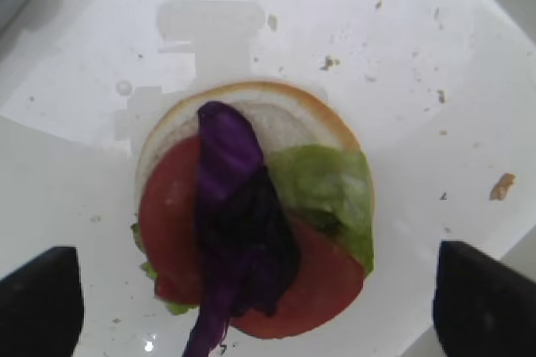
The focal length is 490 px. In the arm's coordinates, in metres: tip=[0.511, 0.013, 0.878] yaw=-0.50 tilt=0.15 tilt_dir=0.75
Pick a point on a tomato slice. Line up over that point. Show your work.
Tomato slice: pixel (329, 281)
Going straight down, the gripper lands at: (251, 219)
Error right in the image: about 0.029 m
Error up in the image: about -0.028 m
Image right, in the arm's axes = (cos(yaw), sin(yaw)) = (cos(-0.50), sin(-0.50)) = (0.878, -0.479)
Image up, in the arm's axes = (-sin(yaw), cos(yaw)) = (0.479, 0.878)
Move = error right * image right + error up * image up = 0.029 * (0.878, -0.479) + (-0.028) * (0.479, 0.878) = (0.012, -0.038) m
Target = tip + move = (0.511, 0.013) + (0.012, -0.038) = (0.523, -0.025) m
Distance to move = sqrt(0.012^2 + (-0.038)^2) = 0.040 m
Lined up to begin with (within 0.02 m)? 0.040 >= 0.02, so no
